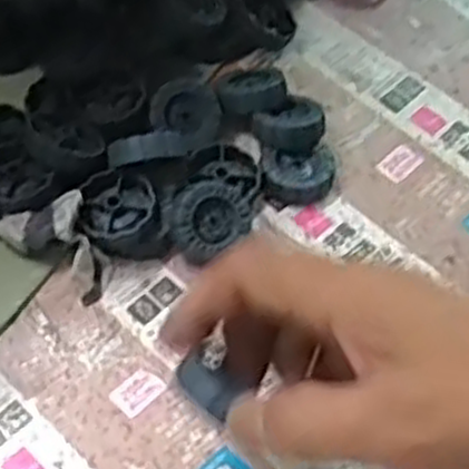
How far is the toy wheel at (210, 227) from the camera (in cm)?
44.0
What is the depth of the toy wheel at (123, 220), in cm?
44.6
